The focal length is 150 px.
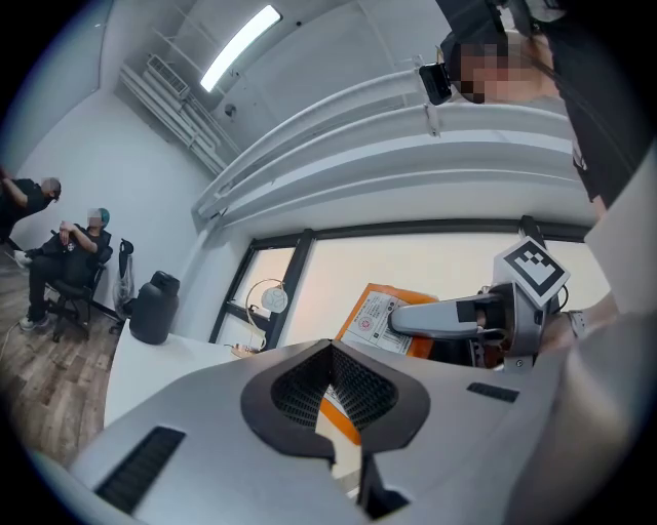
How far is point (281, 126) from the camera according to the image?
0.773 meters

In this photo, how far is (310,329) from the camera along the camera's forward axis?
1.030 metres

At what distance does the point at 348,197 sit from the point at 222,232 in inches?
78.07

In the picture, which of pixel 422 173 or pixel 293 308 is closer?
pixel 422 173

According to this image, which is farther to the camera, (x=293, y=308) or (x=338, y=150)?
(x=293, y=308)

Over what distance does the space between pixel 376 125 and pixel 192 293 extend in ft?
8.121

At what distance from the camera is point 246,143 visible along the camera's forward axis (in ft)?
6.512

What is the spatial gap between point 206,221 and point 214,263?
3.663 ft

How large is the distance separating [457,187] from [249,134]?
2.797m

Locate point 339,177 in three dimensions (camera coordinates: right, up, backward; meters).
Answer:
(0.075, 0.626, -1.056)

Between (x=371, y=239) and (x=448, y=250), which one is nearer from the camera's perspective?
(x=448, y=250)

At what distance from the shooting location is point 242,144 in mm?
2003

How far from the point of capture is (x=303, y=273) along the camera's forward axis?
1284 millimetres

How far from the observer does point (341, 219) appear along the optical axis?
1.153 metres

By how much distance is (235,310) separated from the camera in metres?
1.435

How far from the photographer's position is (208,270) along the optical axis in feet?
5.214

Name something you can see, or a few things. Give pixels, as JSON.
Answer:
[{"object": "white label", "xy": [381, 318]}]

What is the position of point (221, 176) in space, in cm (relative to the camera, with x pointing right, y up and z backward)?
(-107.5, 85.9, -124.6)
